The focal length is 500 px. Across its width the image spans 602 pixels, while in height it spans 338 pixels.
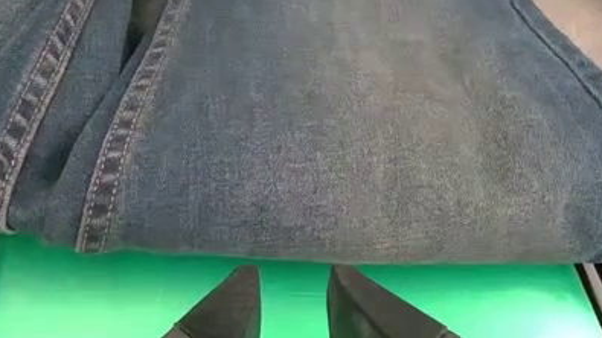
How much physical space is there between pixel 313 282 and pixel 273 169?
61mm

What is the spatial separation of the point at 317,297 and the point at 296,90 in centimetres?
9.8

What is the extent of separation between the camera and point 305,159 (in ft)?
0.72

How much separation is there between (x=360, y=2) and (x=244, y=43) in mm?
81

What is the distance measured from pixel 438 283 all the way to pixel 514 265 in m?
0.05

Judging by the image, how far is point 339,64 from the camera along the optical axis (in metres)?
0.26

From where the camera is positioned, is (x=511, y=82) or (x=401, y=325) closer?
(x=401, y=325)

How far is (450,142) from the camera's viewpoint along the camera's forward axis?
0.789 ft

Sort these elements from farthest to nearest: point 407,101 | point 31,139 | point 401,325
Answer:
point 407,101 > point 31,139 > point 401,325

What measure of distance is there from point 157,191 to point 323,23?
13.8 centimetres

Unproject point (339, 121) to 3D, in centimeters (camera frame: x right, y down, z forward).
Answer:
(1.6, -2.2, 23.3)

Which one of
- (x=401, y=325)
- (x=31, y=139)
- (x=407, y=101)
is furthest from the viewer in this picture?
(x=407, y=101)

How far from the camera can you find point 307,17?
27.4 centimetres

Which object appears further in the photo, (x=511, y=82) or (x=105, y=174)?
(x=511, y=82)

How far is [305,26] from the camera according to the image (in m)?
0.27

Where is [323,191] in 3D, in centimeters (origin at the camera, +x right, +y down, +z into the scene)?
(0.9, 1.0, 21.5)

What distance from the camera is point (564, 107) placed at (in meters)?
0.26

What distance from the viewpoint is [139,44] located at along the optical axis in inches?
9.42

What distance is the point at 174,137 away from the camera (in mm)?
205

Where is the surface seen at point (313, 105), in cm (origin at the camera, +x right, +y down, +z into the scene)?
(0.5, -2.9, 23.6)

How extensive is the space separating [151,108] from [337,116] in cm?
8.5

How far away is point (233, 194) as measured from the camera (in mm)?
199

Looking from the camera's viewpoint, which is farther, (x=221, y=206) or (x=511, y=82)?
(x=511, y=82)
